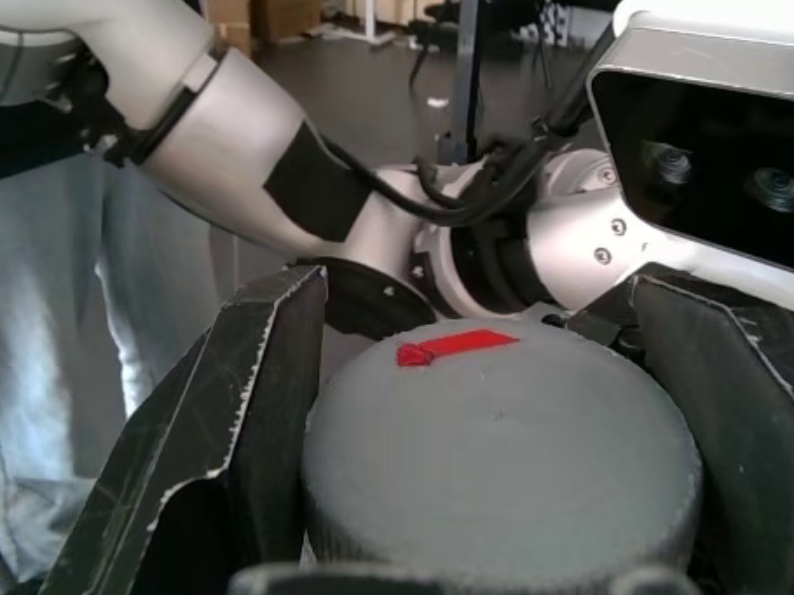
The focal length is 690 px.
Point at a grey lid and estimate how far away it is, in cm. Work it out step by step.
Position in the image: (531, 466)
Opposite edges: (304, 453), (698, 462)
Size in pixels = √((698 − 304)² + (462 − 453)²) = 394 px
Physical size ≈ 4.4 cm
Depth = focal length × physical size / size in pixels = 690 × 4.4 / 394 = 7.7 cm
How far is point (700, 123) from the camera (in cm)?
10.3
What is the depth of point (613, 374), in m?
0.089
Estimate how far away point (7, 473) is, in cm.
86.9
